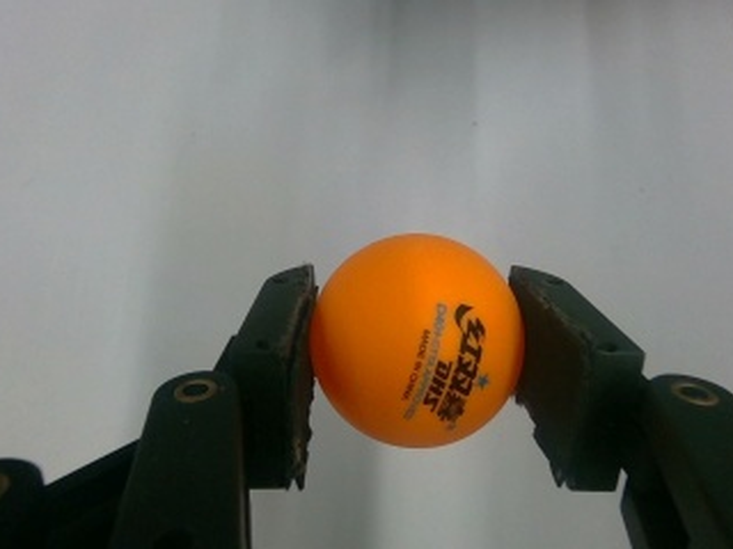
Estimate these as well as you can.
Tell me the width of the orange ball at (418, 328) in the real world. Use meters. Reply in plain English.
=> The orange ball at (418, 328) is roughly 0.034 m across.
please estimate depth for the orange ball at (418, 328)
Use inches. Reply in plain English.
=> In camera coordinates, the orange ball at (418, 328) has a depth of 2.8 in.
